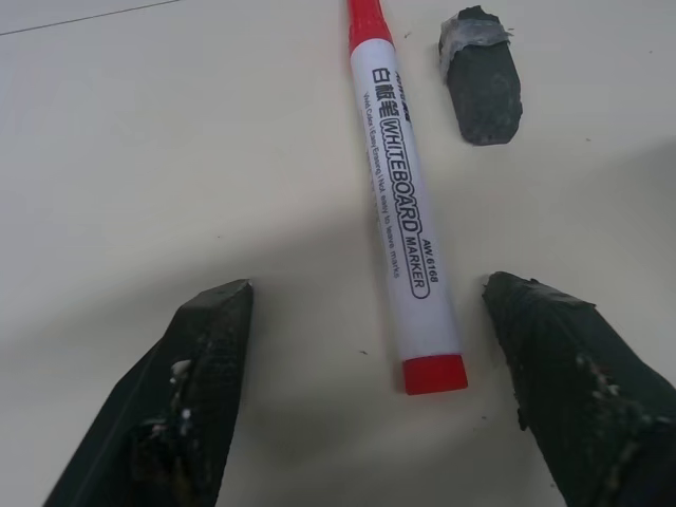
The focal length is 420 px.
The camera sees the spot at (284, 393) at a depth of 0.10 meters.
The image puts the red marker at pixel (404, 223) at a depth of 0.10 meters.
Of the spot at (181, 390) and the spot at (503, 242), the more remote from the camera is the spot at (503, 242).
The direct distance between the spot at (432, 72) and the red marker at pixel (404, 223) works out to 0.06 meters.
